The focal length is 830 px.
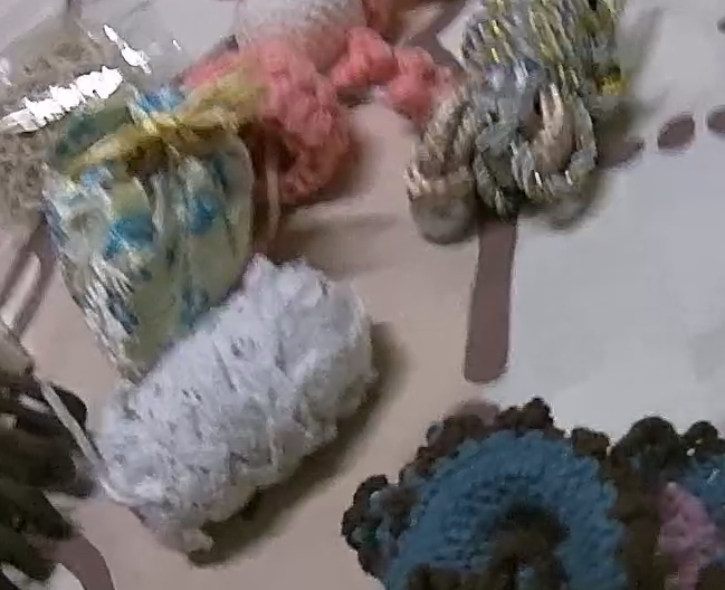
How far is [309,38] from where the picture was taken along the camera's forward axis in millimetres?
265

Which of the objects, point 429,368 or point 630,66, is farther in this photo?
point 630,66

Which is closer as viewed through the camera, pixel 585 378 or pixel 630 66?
pixel 585 378

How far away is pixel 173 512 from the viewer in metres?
0.203

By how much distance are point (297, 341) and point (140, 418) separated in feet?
0.153

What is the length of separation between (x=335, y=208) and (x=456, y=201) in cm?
4.5

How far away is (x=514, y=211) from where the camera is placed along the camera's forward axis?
232 mm

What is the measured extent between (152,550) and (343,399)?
0.076 m

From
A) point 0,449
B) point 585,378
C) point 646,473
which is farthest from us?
point 0,449

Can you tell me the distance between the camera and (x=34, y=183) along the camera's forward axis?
31.5cm

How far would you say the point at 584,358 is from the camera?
19.9 cm

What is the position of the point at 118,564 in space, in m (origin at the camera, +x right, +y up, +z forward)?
(-0.075, -0.075, 0.232)

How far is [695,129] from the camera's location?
0.718 ft

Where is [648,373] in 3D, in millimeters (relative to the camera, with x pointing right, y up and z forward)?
(68, -18, 190)

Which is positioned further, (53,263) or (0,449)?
(53,263)

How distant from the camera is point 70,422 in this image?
9.75 inches

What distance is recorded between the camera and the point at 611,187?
0.724 ft

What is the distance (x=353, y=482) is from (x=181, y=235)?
78 mm

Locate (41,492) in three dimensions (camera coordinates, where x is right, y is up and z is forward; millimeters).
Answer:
(-104, -57, 248)

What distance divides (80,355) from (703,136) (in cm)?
20.9

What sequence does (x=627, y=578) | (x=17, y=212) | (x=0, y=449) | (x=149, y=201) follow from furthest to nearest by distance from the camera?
(x=17, y=212)
(x=0, y=449)
(x=149, y=201)
(x=627, y=578)

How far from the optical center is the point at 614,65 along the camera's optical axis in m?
0.226

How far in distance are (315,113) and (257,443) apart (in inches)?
3.90
